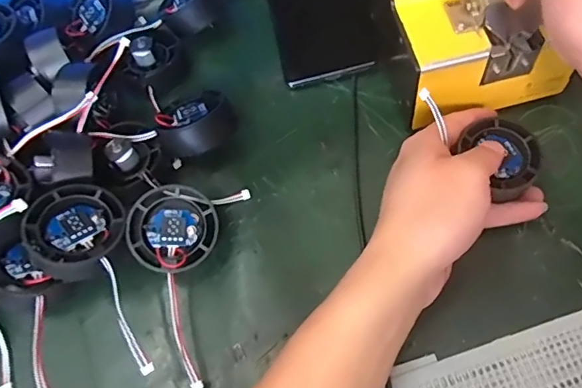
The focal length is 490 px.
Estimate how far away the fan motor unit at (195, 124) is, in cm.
35.0
